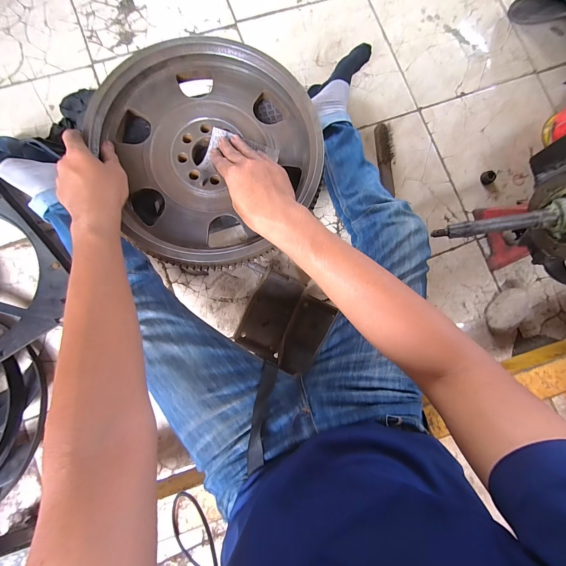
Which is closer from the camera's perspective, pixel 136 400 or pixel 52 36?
pixel 136 400

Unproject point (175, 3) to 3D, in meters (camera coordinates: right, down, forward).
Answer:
(-0.292, -0.760, 0.742)

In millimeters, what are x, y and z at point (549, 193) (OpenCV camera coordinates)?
(443, -148, 455)

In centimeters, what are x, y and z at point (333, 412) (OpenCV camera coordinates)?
(7.3, 18.6, 39.3)

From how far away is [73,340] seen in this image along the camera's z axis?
22.9cm

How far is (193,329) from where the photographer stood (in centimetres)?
47.7

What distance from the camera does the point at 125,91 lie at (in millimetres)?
373

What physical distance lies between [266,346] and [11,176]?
649mm

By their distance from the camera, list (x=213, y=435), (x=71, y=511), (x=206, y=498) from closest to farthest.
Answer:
(x=71, y=511) < (x=213, y=435) < (x=206, y=498)

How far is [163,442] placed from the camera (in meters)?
0.64

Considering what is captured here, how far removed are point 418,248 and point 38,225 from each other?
0.84 meters

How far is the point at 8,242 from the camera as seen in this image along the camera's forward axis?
677 mm

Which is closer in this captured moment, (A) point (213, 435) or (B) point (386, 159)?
(A) point (213, 435)

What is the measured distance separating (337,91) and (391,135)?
183 millimetres

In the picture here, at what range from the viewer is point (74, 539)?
161 millimetres

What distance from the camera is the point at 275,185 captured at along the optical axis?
314mm

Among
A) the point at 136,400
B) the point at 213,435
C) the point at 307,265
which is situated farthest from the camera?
the point at 213,435

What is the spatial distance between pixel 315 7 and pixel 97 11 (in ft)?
1.94

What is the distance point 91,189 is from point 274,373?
360mm

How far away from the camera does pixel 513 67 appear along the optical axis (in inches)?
31.61

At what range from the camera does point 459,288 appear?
0.74 meters

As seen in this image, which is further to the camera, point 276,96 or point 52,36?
point 52,36

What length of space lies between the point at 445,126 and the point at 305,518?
3.097 feet
